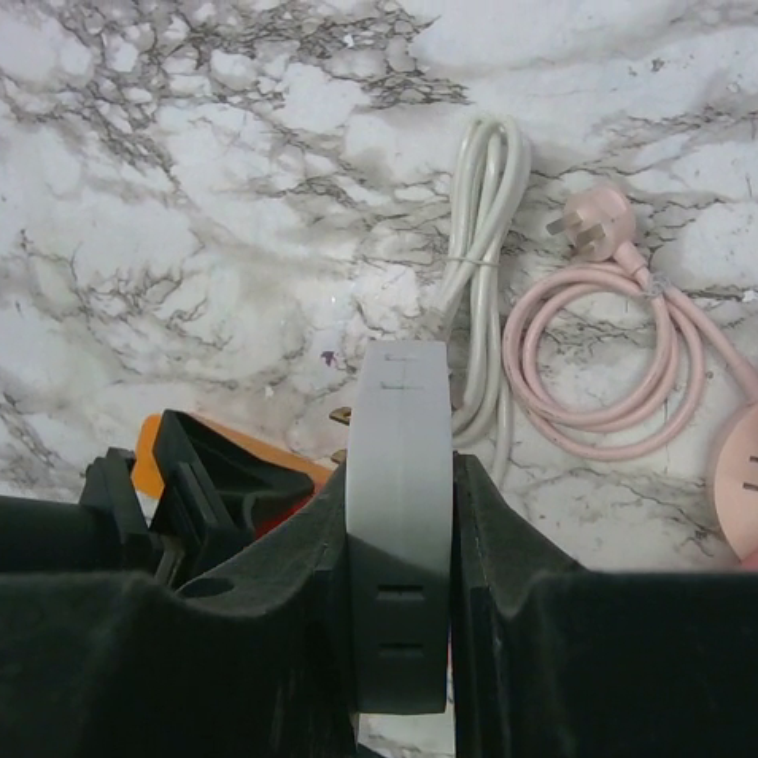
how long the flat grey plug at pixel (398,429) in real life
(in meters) 0.068 m
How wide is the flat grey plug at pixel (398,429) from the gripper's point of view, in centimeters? 1.6 cm
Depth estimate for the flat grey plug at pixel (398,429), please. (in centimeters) 9.8 cm
